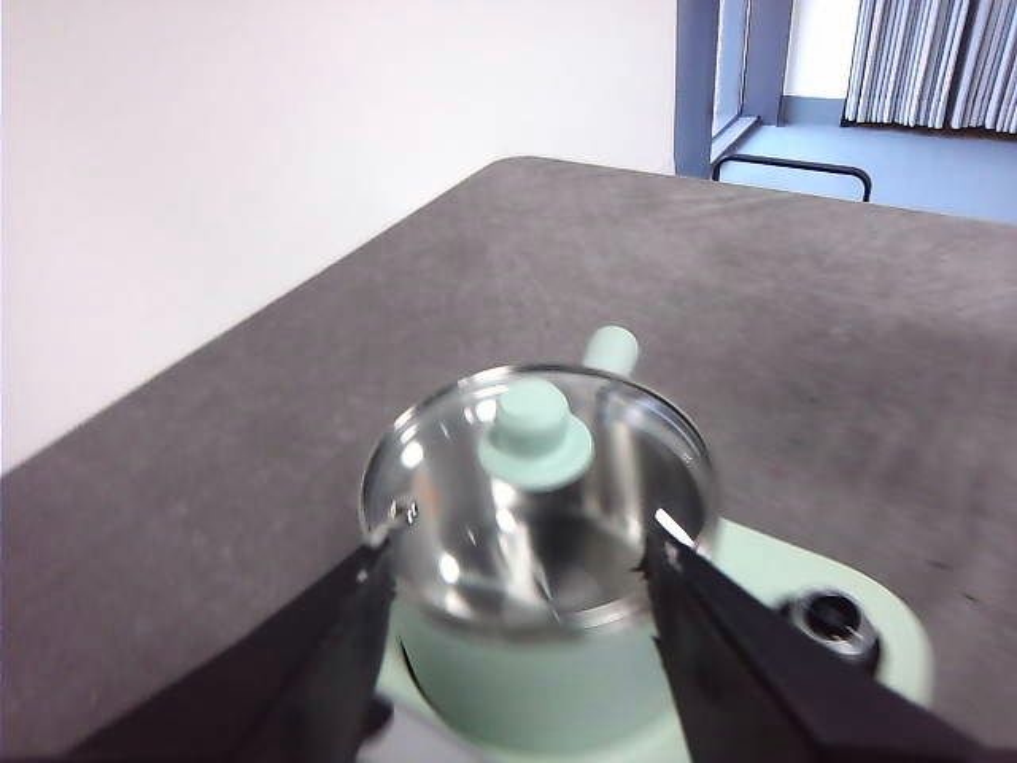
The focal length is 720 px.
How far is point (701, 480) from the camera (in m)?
0.318
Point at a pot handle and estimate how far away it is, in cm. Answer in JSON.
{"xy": [612, 348], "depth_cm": 43.7}
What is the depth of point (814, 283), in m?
0.700
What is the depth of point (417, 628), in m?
0.289
